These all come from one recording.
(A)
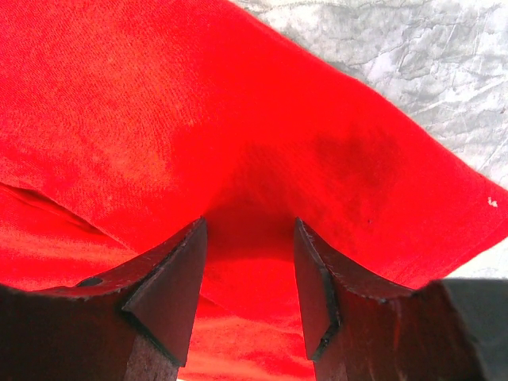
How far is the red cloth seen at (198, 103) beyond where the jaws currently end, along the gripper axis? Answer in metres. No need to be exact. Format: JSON {"result_m": 0.03}
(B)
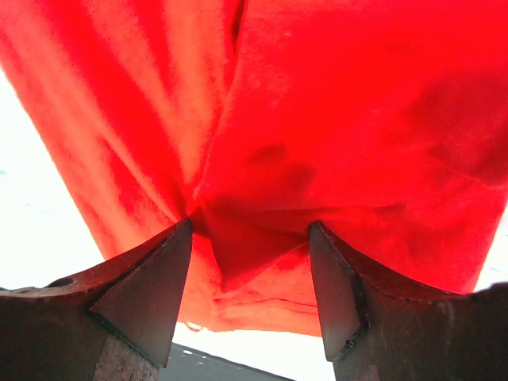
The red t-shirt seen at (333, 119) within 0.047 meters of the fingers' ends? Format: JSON {"result": false}
